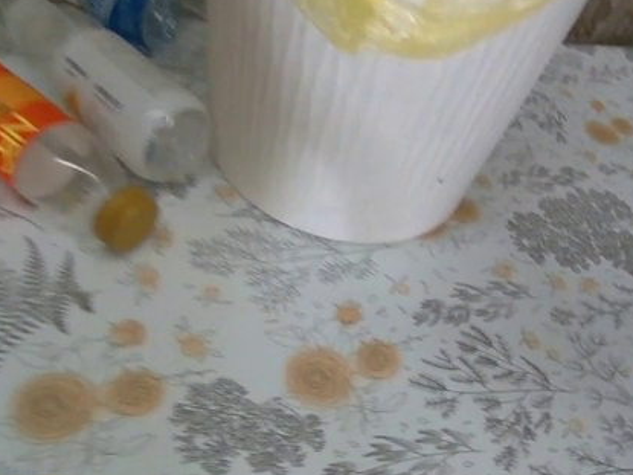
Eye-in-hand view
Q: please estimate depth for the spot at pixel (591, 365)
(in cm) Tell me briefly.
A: That's 40.7 cm.
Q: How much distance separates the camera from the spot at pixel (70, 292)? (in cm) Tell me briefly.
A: The camera is 36.9 cm from the spot at pixel (70, 292).
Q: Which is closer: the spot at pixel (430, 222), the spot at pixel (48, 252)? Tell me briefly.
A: The spot at pixel (48, 252), it seems.
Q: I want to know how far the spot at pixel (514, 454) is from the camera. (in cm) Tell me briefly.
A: Roughly 34.9 cm from the viewpoint.
